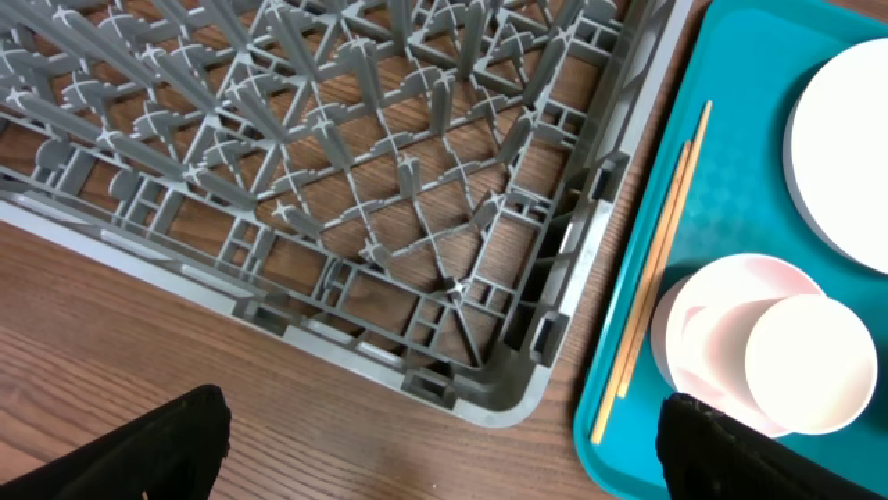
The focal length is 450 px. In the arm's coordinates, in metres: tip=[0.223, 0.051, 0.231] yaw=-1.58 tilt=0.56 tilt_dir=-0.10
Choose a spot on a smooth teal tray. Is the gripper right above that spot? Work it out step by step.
Smooth teal tray: at (769, 40)
Where the gripper would land: (424, 331)
Error right in the picture ≈ 0.278 m
Error up in the picture ≈ 0.235 m
Picture right, in the arm's axes = (cos(yaw), sin(yaw)) = (cos(-1.58), sin(-1.58)) = (-0.009, -1.000)
Picture up, in the arm's axes = (-sin(yaw), cos(yaw)) = (1.000, -0.009)
Move = error right × picture right + error up × picture up = 0.278 × (-0.009, -1.000) + 0.235 × (1.000, -0.009) = (0.232, -0.280) m
Target = tip + move = (0.223, 0.051) + (0.232, -0.280) = (0.455, -0.229) m
Length of the move = √(0.232² + (-0.280)²) = 0.364 m
Lined up (within 0.02 m)? 0.364 ≥ 0.02, so no
